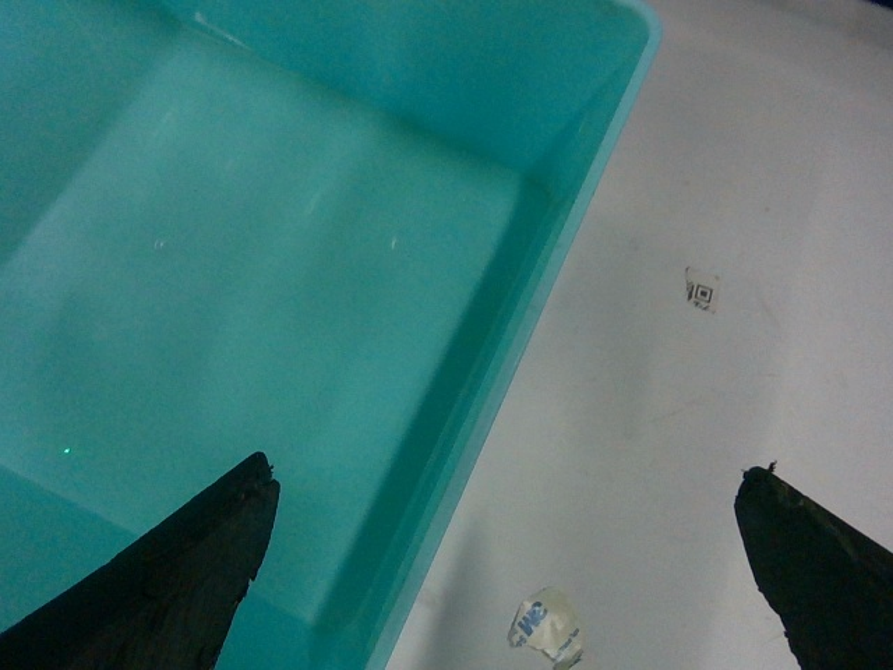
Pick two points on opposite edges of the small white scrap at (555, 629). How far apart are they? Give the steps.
Real size ≈ 2.7 cm
Edge pixels: (518, 609), (582, 643)
Size in the image = √((582 - 518)² + (643 - 609)²) = 72 px
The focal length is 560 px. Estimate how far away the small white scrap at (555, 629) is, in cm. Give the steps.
Depth = focal length · real size / size in the image = 560 · 2.7 / 72 = 21.0 cm
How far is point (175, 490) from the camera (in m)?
0.22
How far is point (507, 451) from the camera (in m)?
0.23
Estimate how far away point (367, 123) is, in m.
0.28
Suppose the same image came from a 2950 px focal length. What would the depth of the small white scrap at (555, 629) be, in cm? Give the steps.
Depth = focal length · real size / size in the image = 2950 · 2.7 / 72 = 110.6 cm
